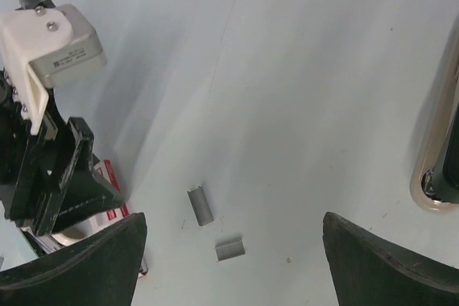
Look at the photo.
Operator: how far forward must the claw go to be level with the stapler located at (x=457, y=126)
[a] 126 mm
[b] 230 mm
[c] 420 mm
[d] 69 mm
Robot: d
Operator: Lateral offset, tool tip to the stapler located at (x=457, y=126)?
[a] 139 mm to the right
[b] 139 mm to the left
Robot: a
